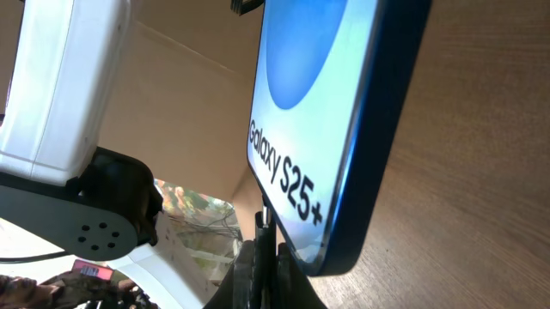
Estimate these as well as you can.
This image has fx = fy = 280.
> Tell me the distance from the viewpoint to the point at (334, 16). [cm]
5.3
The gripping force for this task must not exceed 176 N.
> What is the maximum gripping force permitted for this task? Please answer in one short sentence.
The maximum permitted gripping force is 176 N.
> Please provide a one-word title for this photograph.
Packaging
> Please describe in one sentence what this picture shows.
A tilted view shows a box labelled "Galaxy S25+" near dark gripper fingers, with a brown surface on the right and white and black equipment on the left.
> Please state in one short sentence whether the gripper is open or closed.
The gripper is open, with its dark fingers apart.
